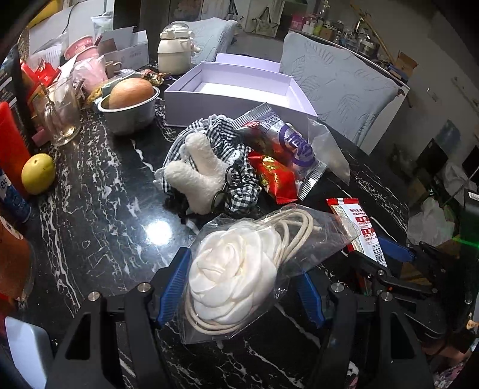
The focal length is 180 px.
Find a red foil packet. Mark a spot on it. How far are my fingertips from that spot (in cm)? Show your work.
Where the fingertips would meet: pixel (238, 250), depth ≈ 13.1 cm
Red foil packet: pixel (277, 179), depth ≈ 16.6 cm
Forward = object depth − fingertip depth = 16.6 − 13.1 = 3.5 cm
Right of the fingertips ≈ 3.5 cm
Down from the fingertips ≈ -5.6 cm
Total distance = √(forward² + right² + down²) = √(3.5² + 3.5² + (-5.6)²) = 7.5 cm
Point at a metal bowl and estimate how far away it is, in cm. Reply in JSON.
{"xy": [130, 119], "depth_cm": 19.8}
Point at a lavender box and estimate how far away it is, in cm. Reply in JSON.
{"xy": [212, 88], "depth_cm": 34.9}
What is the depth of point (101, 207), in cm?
15.5
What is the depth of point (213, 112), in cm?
23.0
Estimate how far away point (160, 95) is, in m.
0.32
